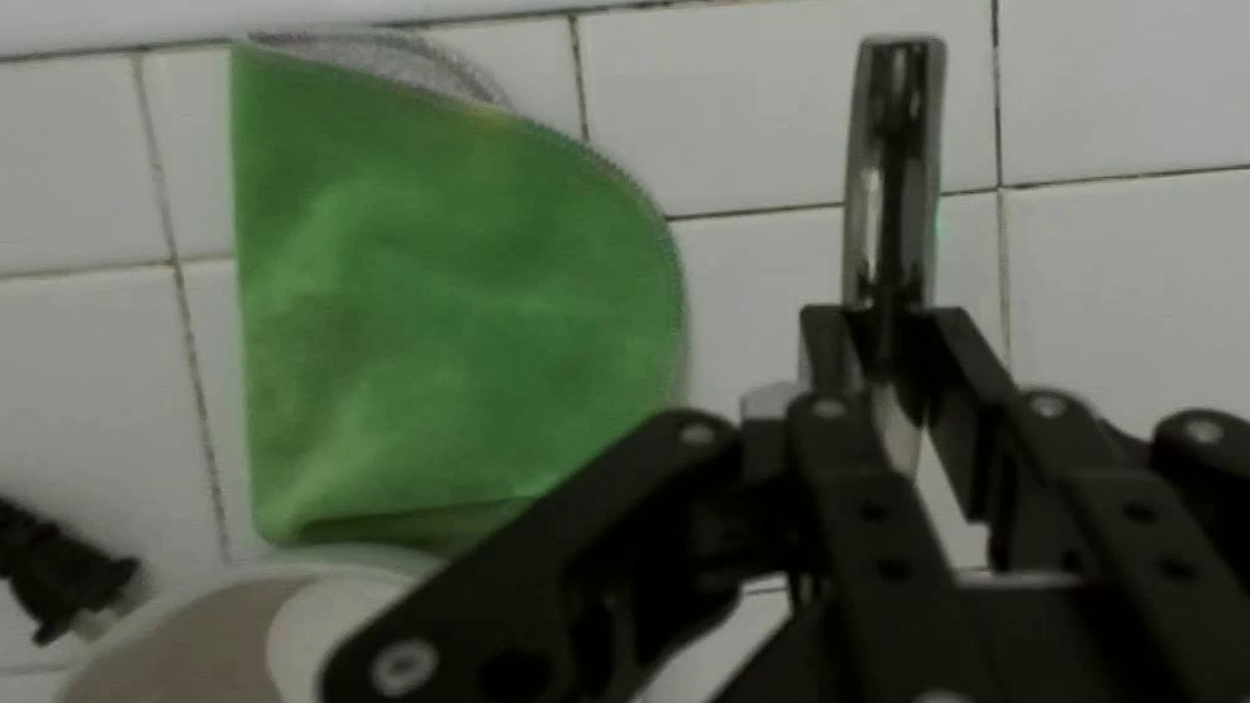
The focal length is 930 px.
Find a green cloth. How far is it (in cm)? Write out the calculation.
Pixel: (461, 280)
Edge pixels: (240, 302), (681, 279)
Apparent size = √((681 - 240)² + (302 - 279)²) = 442 px
Real size ≈ 11.0 cm
Distance = focal length × real size / apparent size = 930 × 11.0 / 442 = 23.1 cm
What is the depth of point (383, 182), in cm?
23.4
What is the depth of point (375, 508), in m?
0.225
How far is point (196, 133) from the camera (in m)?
0.241
